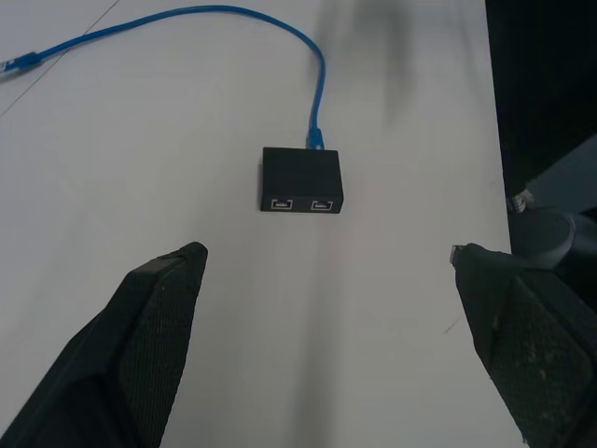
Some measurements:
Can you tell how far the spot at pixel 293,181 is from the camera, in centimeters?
Depth: 24 cm.
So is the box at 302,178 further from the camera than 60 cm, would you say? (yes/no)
No.
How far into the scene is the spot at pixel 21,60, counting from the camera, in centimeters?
It's about 28 cm away.
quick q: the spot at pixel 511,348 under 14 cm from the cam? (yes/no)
Yes.
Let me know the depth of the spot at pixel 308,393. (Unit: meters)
Somewhere near 0.19 m.
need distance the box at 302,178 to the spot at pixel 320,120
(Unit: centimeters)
Straight line: 7 cm.
